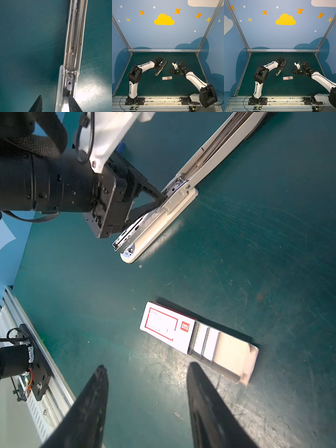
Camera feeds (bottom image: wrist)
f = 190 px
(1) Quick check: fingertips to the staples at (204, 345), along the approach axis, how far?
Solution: About 3.7 in along the axis.
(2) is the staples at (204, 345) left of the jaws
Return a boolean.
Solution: False
